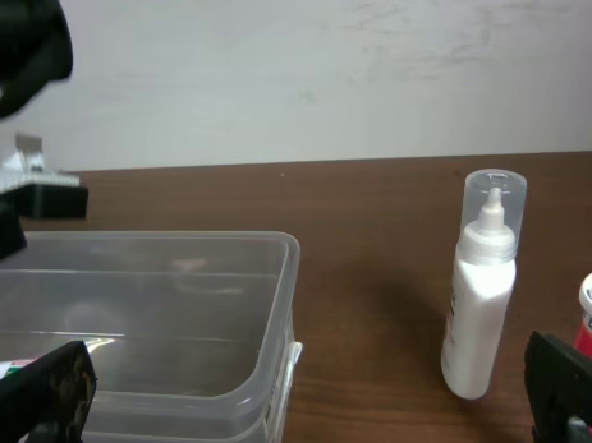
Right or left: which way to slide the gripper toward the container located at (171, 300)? Left.
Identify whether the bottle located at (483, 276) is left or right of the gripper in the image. Right.
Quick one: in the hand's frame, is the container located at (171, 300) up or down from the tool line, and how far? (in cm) 12.5 centimetres down.
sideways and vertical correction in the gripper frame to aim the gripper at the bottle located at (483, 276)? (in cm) 10.2 centimetres right, 5.2 centimetres down.
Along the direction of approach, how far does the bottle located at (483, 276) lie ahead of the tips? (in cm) 11.6 centimetres.
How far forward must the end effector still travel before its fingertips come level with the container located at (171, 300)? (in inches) 7.5 inches.
